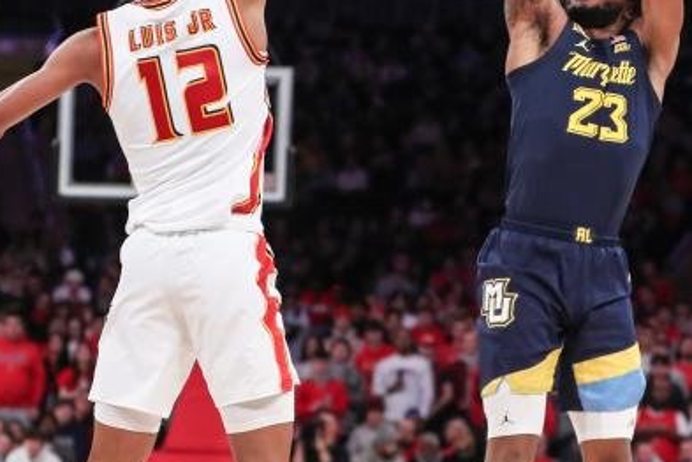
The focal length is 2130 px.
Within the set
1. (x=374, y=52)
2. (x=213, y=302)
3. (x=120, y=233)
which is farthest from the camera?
(x=374, y=52)

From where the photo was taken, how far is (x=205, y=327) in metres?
6.53

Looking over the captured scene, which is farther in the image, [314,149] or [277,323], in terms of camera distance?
[314,149]

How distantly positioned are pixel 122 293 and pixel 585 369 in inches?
64.6

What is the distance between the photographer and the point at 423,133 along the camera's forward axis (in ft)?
98.6

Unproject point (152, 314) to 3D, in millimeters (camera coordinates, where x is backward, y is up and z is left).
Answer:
(-6574, -257, 593)

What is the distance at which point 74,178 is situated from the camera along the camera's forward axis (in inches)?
668

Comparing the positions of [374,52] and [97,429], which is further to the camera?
[374,52]

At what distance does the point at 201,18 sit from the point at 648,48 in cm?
169

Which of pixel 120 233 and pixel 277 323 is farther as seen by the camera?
pixel 120 233

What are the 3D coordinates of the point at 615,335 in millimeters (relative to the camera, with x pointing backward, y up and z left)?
(-7219, -358, -918)

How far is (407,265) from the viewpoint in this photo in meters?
26.4

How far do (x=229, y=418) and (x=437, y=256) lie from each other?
20.7 meters

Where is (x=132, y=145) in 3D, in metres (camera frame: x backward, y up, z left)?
(-6.69, 0.27, 0.66)

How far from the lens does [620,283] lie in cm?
727

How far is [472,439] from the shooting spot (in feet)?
60.2

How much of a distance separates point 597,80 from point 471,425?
11561 millimetres

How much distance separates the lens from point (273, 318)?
6.59 meters

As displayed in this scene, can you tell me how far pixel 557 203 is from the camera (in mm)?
7201

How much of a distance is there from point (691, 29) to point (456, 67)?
17.9 ft

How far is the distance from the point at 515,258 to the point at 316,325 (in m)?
14.5

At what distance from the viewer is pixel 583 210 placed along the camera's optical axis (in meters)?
7.20

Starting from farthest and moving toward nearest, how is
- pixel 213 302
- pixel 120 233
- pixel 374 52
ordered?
pixel 374 52 > pixel 120 233 > pixel 213 302
